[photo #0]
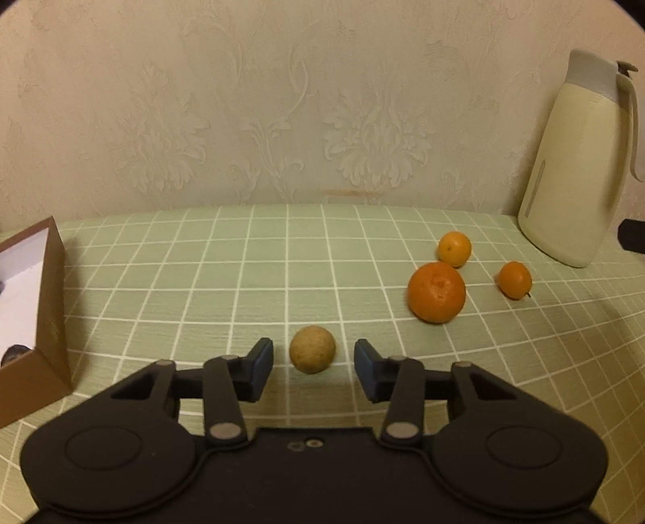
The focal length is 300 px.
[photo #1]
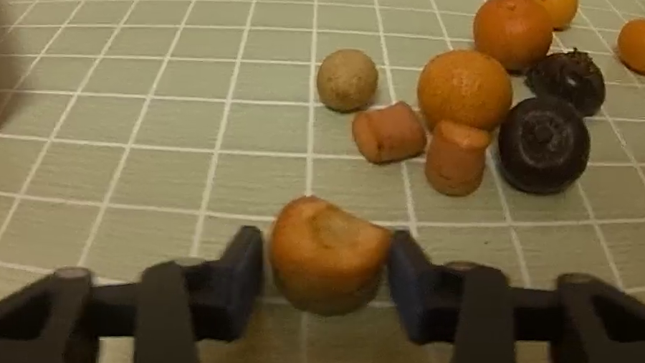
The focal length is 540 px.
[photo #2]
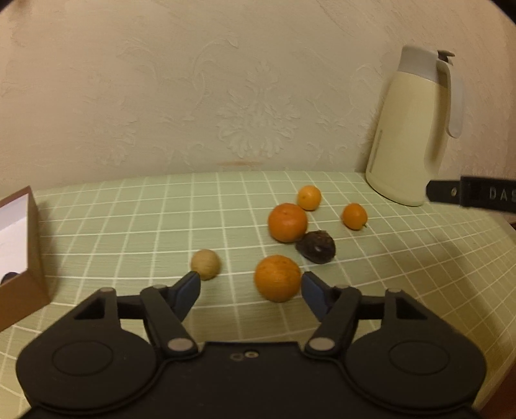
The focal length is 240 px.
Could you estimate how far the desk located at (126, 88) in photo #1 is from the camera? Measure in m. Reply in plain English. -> Close to 0.241 metres.
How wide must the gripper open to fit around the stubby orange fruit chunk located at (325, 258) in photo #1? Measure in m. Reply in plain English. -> 0.035 metres, roughly.
